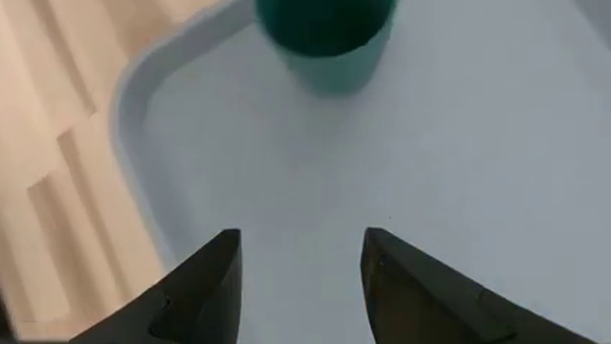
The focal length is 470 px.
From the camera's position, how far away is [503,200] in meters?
0.320

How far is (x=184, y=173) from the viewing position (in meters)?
0.355

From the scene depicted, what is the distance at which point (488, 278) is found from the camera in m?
0.313

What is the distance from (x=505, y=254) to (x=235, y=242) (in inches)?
10.34

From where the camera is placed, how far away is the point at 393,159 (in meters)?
0.332

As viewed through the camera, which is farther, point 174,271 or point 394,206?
point 394,206

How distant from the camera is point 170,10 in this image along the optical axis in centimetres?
38.2

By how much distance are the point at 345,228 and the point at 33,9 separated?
1.122 ft

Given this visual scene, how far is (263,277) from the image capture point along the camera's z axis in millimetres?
334

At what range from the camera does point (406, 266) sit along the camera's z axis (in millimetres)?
84

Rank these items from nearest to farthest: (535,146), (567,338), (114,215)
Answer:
1. (567,338)
2. (535,146)
3. (114,215)

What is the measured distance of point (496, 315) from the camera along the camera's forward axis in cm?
6.8

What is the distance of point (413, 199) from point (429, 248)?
0.034 meters

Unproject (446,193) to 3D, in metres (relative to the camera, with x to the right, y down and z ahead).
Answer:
(0.094, 0.015, 0.325)

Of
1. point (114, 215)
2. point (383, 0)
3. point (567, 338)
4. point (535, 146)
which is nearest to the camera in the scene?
point (567, 338)

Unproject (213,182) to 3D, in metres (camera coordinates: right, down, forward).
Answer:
(-0.071, 0.008, 0.350)

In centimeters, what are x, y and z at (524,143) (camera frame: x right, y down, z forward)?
(14.4, -1.9, 32.4)

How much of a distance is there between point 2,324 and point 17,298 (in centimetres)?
2.5

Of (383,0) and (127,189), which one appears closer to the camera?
(383,0)

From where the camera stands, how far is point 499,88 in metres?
0.332

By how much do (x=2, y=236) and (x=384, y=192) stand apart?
31.7 centimetres

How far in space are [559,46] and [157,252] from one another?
313 millimetres

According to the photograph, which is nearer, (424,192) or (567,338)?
(567,338)
